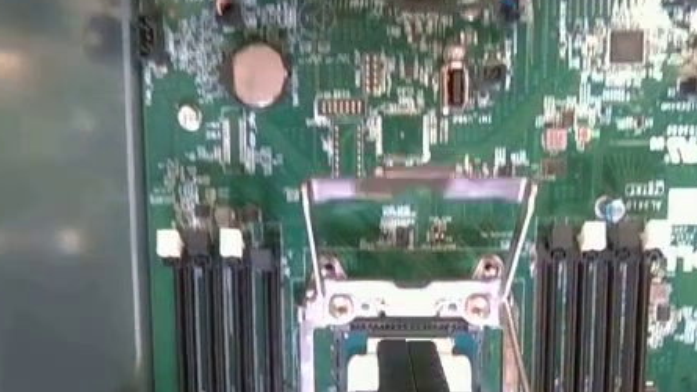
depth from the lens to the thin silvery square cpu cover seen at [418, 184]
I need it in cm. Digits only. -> 20.8
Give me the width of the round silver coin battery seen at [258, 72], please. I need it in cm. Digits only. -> 1.8
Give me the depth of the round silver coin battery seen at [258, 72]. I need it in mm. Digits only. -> 202
